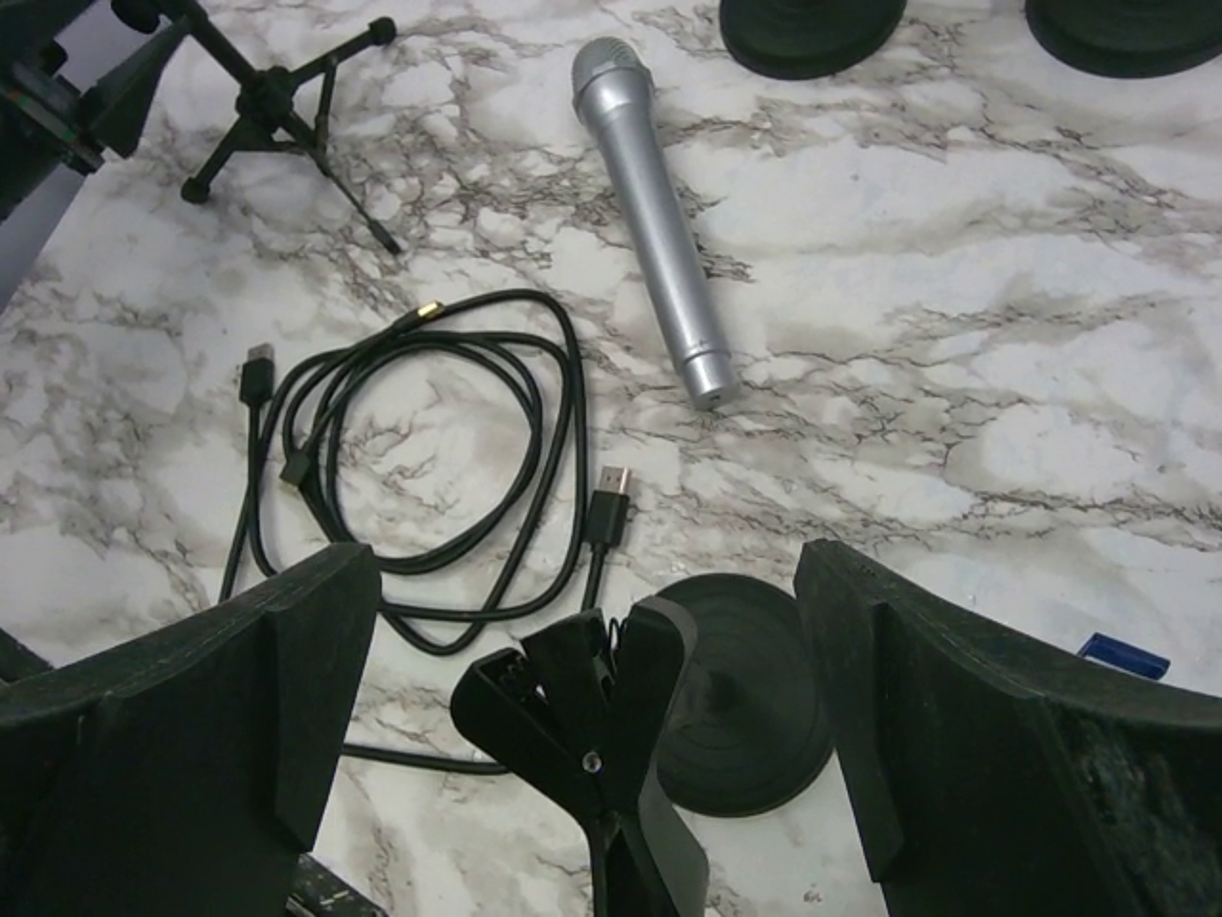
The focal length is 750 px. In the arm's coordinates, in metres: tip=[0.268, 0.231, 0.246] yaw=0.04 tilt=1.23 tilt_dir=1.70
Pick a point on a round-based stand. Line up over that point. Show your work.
Round-based stand: pixel (745, 746)
Going straight down, the gripper lands at: (729, 659)
Offset right in the picture ≈ 0.003 m
Offset up in the picture ≈ -0.038 m
Picture right, in the arm's axes = (cos(yaw), sin(yaw)) = (cos(0.04), sin(0.04)) = (0.999, 0.040)
Picture up, in the arm's axes = (-sin(yaw), cos(yaw)) = (-0.040, 0.999)
Move = offset right · picture right + offset up · picture up = 0.003 · (0.999, 0.040) + (-0.038) · (-0.040, 0.999) = (0.005, -0.038) m
Goal = tip + move = (0.268, 0.231) + (0.005, -0.038) = (0.273, 0.193) m
Distance to move = √(0.005² + (-0.038)²) = 0.038 m
Lined up before the move (within 0.02 m)? 0.038 ≥ 0.02, so no
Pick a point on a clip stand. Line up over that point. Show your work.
Clip stand: pixel (569, 715)
Going straight down, the gripper lands at: (729, 659)
Offset right in the picture ≈ -0.007 m
Offset up in the picture ≈ -0.029 m
Picture right, in the arm's axes = (cos(yaw), sin(yaw)) = (cos(0.04), sin(0.04)) = (0.999, 0.040)
Picture up, in the arm's axes = (-sin(yaw), cos(yaw)) = (-0.040, 0.999)
Move = offset right · picture right + offset up · picture up = -0.007 · (0.999, 0.040) + (-0.029) · (-0.040, 0.999) = (-0.006, -0.029) m
Goal = tip + move = (0.268, 0.231) + (-0.006, -0.029) = (0.262, 0.202) m
Distance to move = √((-0.006)² + (-0.029)²) = 0.030 m
Lined up before the move (within 0.02 m)? 0.030 ≥ 0.02, so no
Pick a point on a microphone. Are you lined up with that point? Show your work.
Microphone: pixel (613, 85)
Going straight down, the gripper lands at: (729, 659)
Offset right in the picture ≈ -0.039 m
Offset up in the picture ≈ 0.314 m
Picture right, in the arm's axes = (cos(yaw), sin(yaw)) = (cos(0.04), sin(0.04)) = (0.999, 0.040)
Picture up, in the arm's axes = (-sin(yaw), cos(yaw)) = (-0.040, 0.999)
Move = offset right · picture right + offset up · picture up = -0.039 · (0.999, 0.040) + 0.314 · (-0.040, 0.999) = (-0.052, 0.312) m
Goal = tip + move = (0.268, 0.231) + (-0.052, 0.312) = (0.216, 0.543) m
Distance to move = √((-0.052)² + 0.312²) = 0.316 m
Lined up (within 0.02 m)? 0.316 ≥ 0.02, so no
